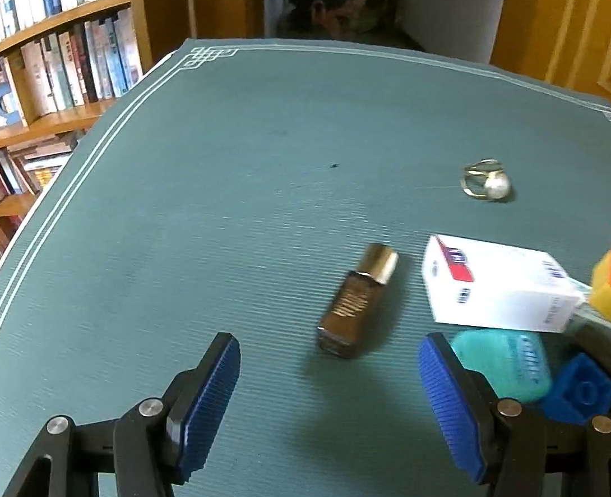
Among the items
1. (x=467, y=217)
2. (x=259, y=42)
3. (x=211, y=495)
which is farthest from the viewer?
(x=259, y=42)

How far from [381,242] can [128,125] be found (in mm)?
265

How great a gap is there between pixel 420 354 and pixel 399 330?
0.162ft

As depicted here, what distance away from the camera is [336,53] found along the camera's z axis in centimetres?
40.2

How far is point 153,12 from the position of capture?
495 millimetres

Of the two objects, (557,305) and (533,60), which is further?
(533,60)

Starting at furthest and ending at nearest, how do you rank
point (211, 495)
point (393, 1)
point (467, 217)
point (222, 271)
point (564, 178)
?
1. point (393, 1)
2. point (564, 178)
3. point (467, 217)
4. point (222, 271)
5. point (211, 495)

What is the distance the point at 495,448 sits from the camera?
6.0 cm

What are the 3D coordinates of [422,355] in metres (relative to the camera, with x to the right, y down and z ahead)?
(0.041, 0.038, 0.113)

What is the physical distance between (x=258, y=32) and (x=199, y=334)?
91.4 cm

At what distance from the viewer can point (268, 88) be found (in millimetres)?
325

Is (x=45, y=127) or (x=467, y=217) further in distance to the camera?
(x=45, y=127)

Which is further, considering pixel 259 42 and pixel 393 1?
pixel 393 1

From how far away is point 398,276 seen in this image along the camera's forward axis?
0.183 m

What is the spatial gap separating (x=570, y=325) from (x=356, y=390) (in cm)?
12.7

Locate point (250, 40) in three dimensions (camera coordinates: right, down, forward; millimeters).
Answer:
(-87, -310, 442)

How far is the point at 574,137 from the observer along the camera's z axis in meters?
0.302

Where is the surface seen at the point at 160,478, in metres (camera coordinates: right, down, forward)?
(-0.030, 0.046, 0.053)

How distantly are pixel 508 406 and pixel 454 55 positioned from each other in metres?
2.842

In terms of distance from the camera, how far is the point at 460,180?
0.773 feet

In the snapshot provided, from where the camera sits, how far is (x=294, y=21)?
2173mm

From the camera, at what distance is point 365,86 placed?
333 mm

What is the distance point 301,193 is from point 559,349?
0.188 meters
